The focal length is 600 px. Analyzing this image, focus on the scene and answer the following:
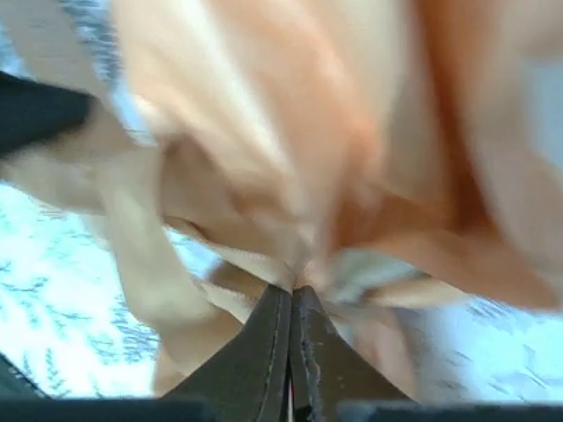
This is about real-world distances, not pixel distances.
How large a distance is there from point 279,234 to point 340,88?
0.126 ft

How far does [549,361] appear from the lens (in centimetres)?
19.9

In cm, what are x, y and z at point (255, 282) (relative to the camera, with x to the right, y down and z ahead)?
(-0.7, 1.9, 16.2)

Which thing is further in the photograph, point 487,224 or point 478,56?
point 487,224

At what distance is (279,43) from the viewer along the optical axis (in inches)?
5.41

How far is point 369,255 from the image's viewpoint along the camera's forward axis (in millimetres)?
153

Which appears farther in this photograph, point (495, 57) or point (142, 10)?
point (142, 10)

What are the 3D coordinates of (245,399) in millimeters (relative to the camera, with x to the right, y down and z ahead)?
(-5, 25, 78)

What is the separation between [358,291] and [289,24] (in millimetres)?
75

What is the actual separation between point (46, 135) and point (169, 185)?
5.6cm

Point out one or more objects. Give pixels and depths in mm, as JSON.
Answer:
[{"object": "paper", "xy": [257, 64], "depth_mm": 140}]

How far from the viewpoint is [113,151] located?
0.21m

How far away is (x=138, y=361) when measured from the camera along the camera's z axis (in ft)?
0.95

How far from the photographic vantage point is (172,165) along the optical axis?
17.0cm

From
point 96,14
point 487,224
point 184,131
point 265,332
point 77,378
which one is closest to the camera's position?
point 265,332

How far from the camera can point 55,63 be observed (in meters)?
0.27

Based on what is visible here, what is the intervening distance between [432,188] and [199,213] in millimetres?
62

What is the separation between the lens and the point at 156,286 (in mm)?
177
